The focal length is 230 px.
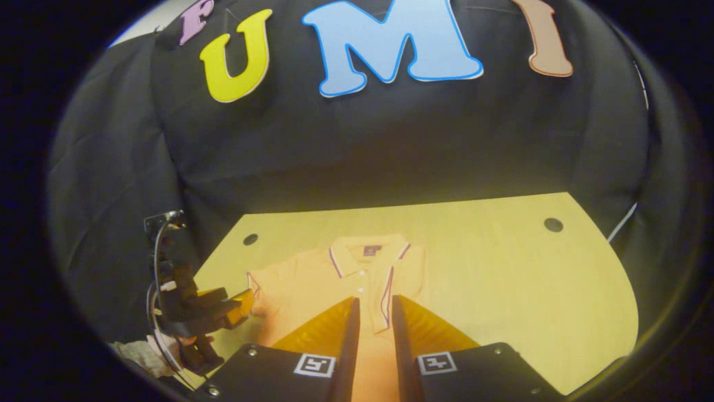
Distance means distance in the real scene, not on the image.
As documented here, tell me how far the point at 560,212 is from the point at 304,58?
0.798m

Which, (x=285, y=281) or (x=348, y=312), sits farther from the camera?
(x=285, y=281)

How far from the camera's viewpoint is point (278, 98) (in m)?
0.474

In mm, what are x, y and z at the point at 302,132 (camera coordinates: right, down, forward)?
(-143, -198, 527)

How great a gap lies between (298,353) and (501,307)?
14.39 inches

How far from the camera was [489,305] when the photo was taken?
0.287 meters

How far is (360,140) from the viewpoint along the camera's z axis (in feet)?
1.686

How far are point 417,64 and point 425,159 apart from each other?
0.864 ft

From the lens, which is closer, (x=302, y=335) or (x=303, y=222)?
(x=302, y=335)

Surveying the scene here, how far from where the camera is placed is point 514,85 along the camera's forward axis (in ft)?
1.065

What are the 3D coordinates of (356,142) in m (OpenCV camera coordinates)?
(-0.003, -0.163, 0.519)

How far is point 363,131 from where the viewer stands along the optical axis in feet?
1.627

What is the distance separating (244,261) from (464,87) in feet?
2.442

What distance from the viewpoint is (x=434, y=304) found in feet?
1.081

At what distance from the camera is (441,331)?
0.294ft

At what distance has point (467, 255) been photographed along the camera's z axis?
41.2 cm

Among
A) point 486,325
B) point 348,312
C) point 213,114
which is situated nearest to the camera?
point 348,312

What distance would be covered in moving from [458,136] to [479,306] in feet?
1.350

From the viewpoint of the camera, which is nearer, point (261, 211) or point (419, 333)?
point (419, 333)

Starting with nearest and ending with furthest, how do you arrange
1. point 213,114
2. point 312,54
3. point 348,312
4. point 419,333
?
point 419,333
point 348,312
point 312,54
point 213,114

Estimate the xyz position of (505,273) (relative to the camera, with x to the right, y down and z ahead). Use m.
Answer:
(0.286, 0.161, 0.334)

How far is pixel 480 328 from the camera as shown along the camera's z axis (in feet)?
0.837

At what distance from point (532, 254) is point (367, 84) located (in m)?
0.550
